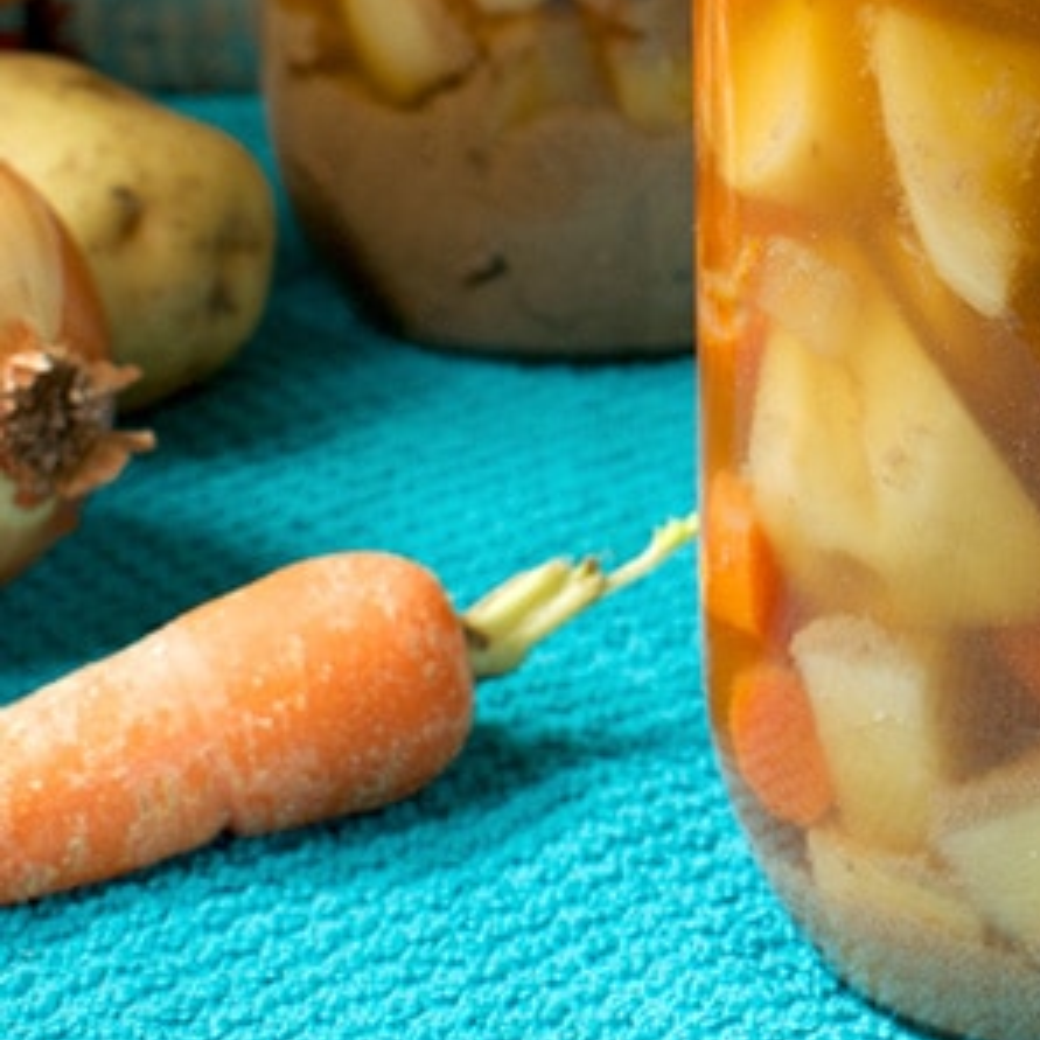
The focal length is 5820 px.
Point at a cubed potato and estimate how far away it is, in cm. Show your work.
Location: (894, 477)
Opposite edges: (765, 341), (1031, 618)
Span in the image = √((1031 - 765)² + (618 - 341)²) = 384 px
Actual span ≈ 4.0 cm
Distance from the camera = focal length · actual span / span in the image = 5820 · 4.0 / 384 = 60.6 cm
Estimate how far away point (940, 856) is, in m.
0.615
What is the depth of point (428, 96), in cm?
80.3
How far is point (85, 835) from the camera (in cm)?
66.7
